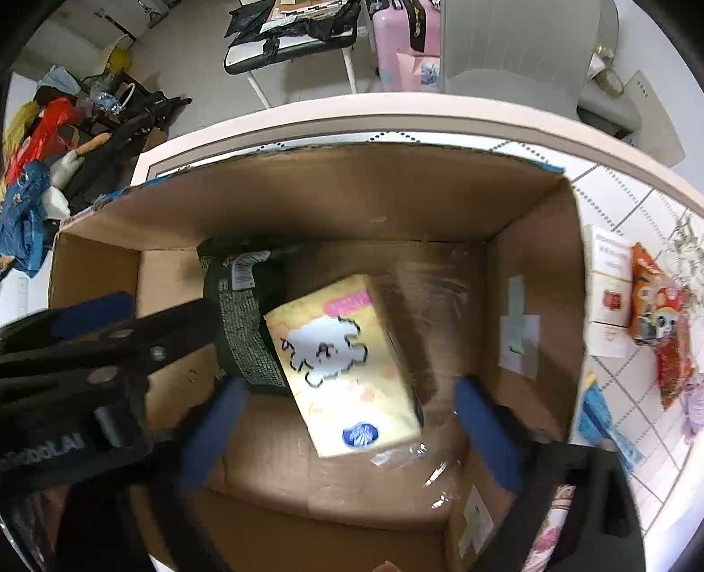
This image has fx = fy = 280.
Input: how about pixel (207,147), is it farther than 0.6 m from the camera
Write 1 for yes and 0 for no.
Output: 0
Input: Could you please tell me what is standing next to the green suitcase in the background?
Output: The suitcase is pink, beside a grey chair.
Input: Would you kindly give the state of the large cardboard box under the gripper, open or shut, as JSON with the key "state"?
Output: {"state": "open"}
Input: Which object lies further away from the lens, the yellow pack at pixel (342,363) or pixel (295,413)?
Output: pixel (295,413)
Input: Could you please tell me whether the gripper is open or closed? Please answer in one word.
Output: Open
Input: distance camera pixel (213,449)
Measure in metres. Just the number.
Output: 0.072
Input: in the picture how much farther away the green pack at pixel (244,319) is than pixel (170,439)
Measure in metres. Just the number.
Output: 0.090
